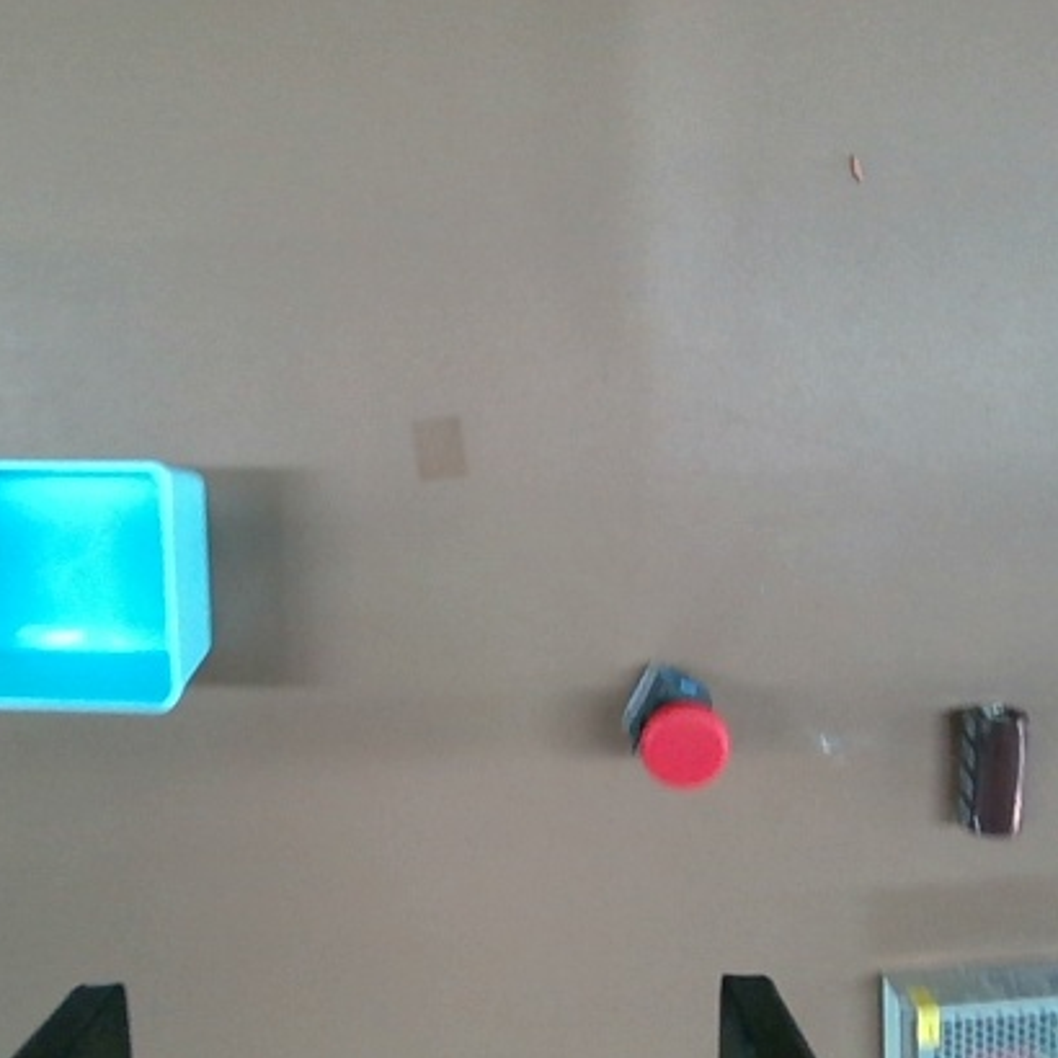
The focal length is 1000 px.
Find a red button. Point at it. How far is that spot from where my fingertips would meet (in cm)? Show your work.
Where the fingertips would meet: pixel (430, 1003), depth ≈ 16.4 cm
Red button: pixel (682, 741), depth ≈ 43.6 cm
Ahead = object depth − fingertip depth = 43.6 − 16.4 = 27.2 cm
Right of the fingertips ≈ 9.3 cm
Down from the fingertips ≈ -1.2 cm
Total distance = √(ahead² + right² + down²) = √(27.2² + 9.3² + (-1.2)²) = 28.8 cm
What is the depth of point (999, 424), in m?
0.48
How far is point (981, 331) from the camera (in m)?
0.47
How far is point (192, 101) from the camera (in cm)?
45.7
